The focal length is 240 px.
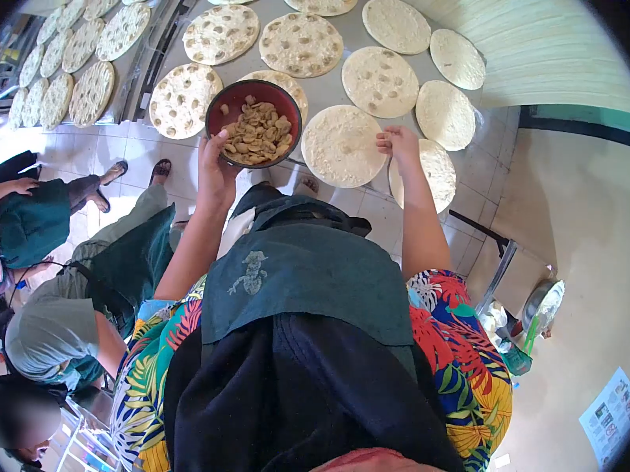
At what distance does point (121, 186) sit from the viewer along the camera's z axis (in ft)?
3.755

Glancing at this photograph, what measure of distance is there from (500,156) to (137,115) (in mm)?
1950

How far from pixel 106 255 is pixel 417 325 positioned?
2.430 ft

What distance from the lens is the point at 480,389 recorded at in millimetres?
133

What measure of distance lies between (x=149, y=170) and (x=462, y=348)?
1.550m

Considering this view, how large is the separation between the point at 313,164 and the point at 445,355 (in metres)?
0.477

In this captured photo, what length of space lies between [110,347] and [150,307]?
0.583ft

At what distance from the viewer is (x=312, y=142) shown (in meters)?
0.532

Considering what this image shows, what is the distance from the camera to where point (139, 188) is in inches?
46.61

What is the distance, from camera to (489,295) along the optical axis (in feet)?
2.532

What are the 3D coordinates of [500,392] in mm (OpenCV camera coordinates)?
(159, 127, 124)

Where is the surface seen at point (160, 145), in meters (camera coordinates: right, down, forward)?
(-0.881, -0.540, 1.118)

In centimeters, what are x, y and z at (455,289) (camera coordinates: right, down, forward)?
(19.0, 6.9, 28.1)

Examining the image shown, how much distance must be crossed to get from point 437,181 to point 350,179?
0.775 ft

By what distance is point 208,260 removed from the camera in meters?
0.342

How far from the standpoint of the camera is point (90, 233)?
119.7cm

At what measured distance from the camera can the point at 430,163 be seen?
0.557 meters

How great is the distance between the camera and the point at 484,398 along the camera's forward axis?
125 mm
